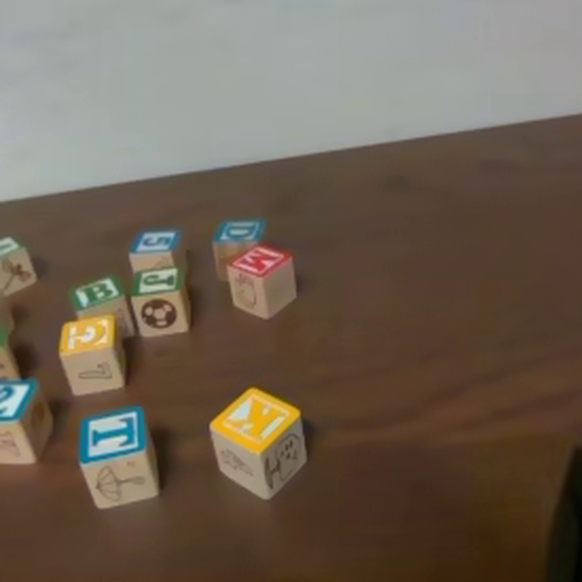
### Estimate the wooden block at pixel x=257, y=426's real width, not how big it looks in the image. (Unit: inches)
Approximately 1.7 in.

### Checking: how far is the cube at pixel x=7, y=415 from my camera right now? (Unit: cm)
The cube at pixel x=7, y=415 sits about 33.0 cm away.

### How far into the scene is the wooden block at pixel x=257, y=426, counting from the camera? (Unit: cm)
That's 29.4 cm.

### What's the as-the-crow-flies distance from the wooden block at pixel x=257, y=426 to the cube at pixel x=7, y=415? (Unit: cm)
That's roughly 12.2 cm.

